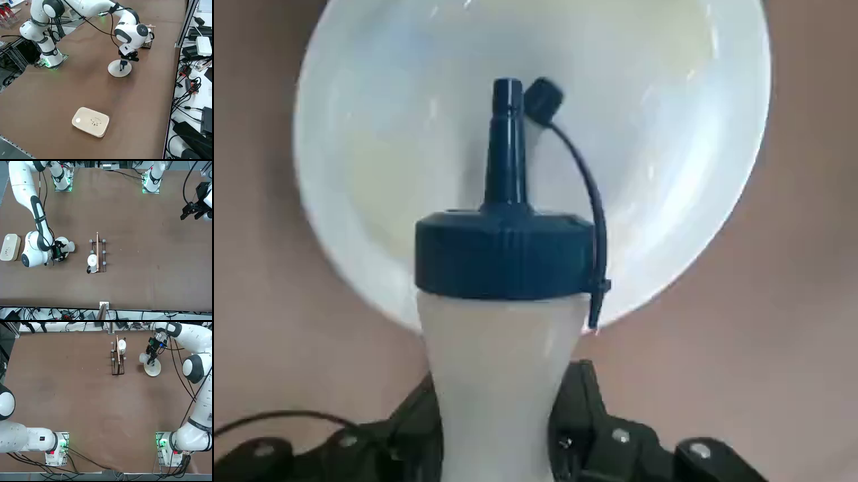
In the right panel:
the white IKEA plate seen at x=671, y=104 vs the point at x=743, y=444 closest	white IKEA plate seen at x=671, y=104
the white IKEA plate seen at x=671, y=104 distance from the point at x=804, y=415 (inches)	15.5
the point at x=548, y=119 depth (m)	0.174
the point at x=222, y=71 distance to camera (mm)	138
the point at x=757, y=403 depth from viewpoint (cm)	37.8
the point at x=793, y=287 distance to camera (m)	0.298
